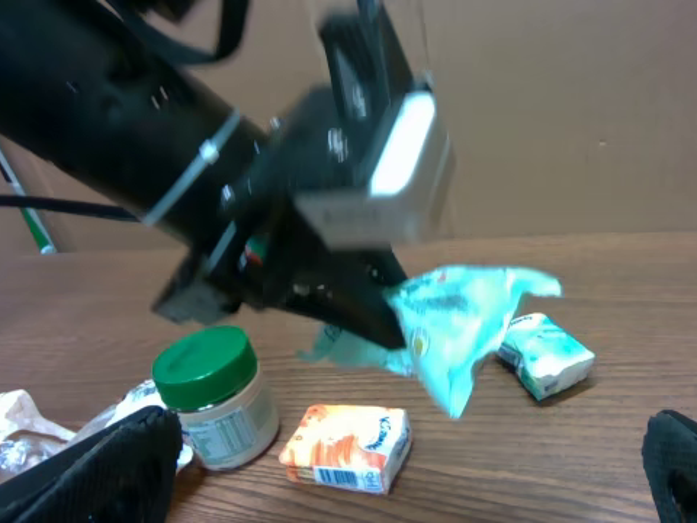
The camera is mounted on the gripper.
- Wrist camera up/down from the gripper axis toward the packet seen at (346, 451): down
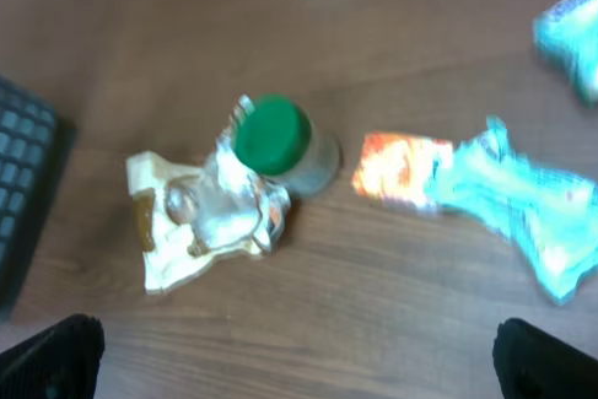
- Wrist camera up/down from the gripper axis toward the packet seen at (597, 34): up
